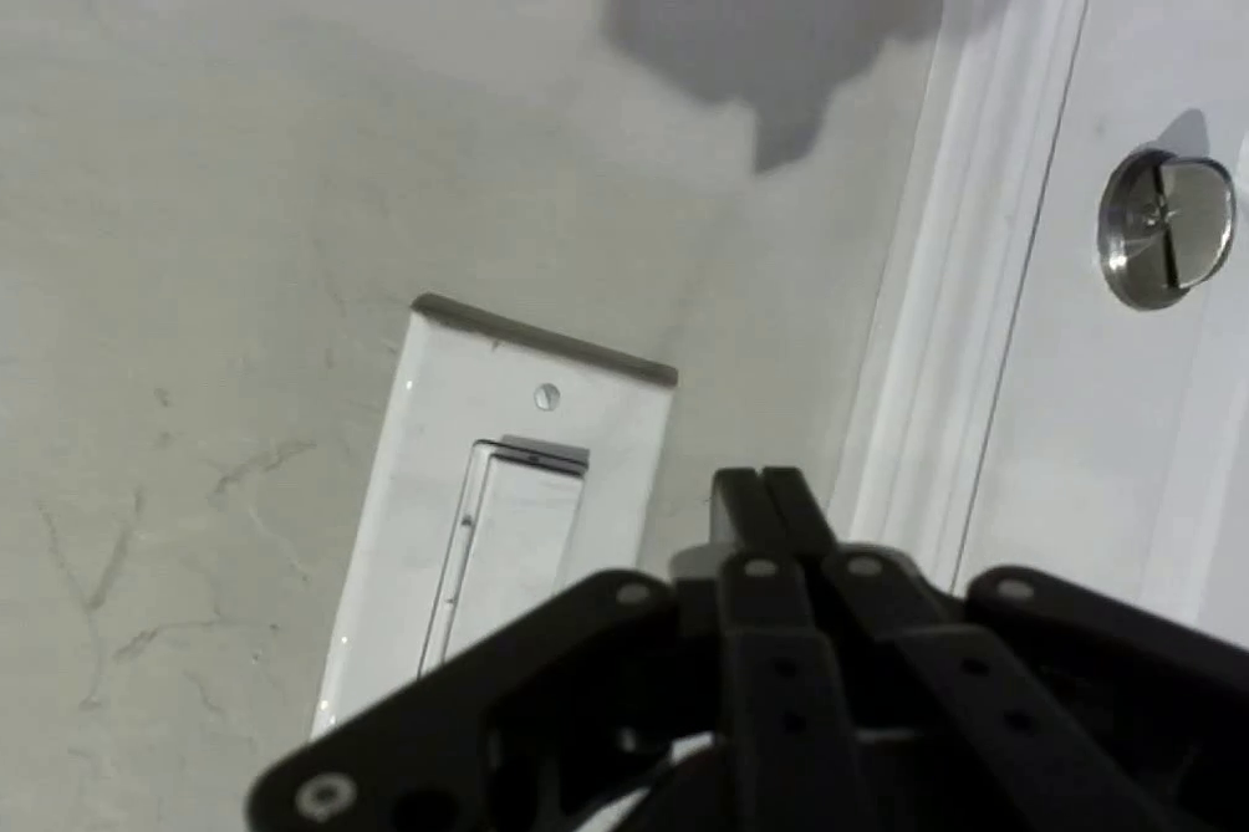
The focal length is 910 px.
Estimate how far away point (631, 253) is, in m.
0.264
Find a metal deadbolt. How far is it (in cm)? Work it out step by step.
Position in the image: (1165, 230)
Endpoints: (1150, 310), (1178, 154)
Apparent size = √((1178 − 1150)² + (310 − 154)²) = 158 px
Physical size ≈ 6.2 cm
Depth = focal length × physical size ÷ apparent size = 910 × 6.2 ÷ 158 = 35.7 cm
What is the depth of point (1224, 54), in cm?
40.3
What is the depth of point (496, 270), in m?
0.247
